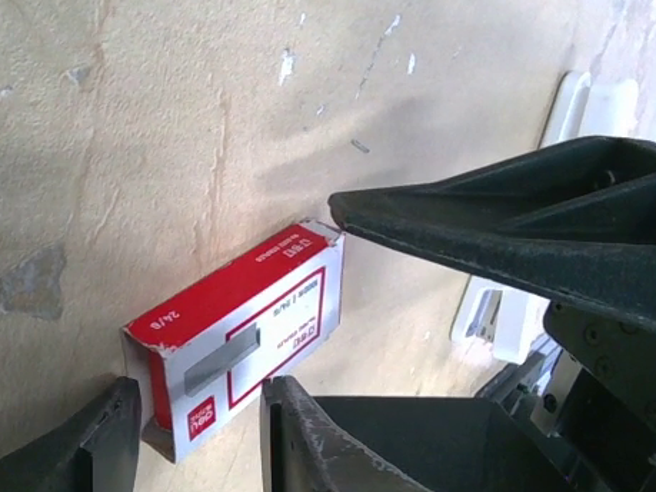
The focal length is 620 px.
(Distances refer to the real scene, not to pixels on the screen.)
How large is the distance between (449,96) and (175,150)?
14.9 centimetres

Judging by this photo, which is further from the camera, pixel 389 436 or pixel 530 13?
pixel 530 13

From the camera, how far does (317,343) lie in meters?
0.195

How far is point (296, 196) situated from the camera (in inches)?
7.34

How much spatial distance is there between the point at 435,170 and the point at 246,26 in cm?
14.1

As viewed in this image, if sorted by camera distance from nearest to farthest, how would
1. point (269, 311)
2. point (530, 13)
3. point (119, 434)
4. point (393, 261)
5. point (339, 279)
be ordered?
point (119, 434) < point (269, 311) < point (339, 279) < point (393, 261) < point (530, 13)

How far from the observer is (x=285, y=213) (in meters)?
0.184

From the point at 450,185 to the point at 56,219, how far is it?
3.77 inches

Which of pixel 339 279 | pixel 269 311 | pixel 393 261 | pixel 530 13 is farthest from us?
pixel 530 13

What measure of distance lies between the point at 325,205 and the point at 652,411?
106 mm

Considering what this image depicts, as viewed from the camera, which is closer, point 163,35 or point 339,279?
point 163,35

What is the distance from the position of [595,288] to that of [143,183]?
96mm

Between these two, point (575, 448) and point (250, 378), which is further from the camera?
point (575, 448)

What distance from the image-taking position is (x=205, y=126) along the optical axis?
14.3cm

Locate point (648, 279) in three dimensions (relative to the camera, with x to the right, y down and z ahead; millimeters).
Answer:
(61, 7, 127)

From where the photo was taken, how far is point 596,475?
0.189 m

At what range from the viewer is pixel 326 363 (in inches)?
9.63

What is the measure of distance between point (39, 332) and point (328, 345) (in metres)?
0.136

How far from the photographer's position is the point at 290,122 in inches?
6.76

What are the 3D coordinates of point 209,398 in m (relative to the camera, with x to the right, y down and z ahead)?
(-0.031, 0.039, 0.153)

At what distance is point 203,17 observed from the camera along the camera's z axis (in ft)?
0.435

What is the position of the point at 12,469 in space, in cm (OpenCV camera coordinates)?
(-4.4, 3.1, 7.9)

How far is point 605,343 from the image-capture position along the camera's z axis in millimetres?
178
